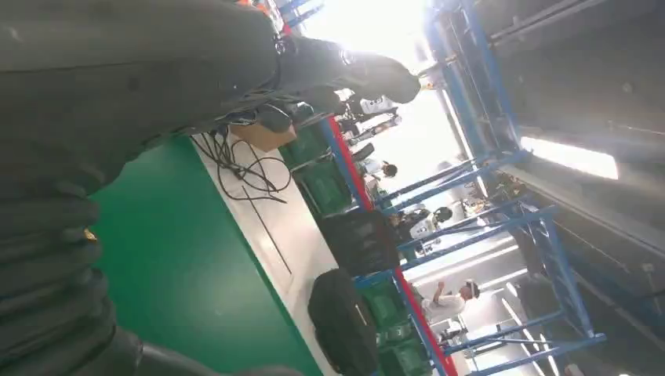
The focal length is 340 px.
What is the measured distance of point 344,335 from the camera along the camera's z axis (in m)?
0.841

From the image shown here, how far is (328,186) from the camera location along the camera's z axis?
2.363m

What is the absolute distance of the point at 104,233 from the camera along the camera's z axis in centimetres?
39.5
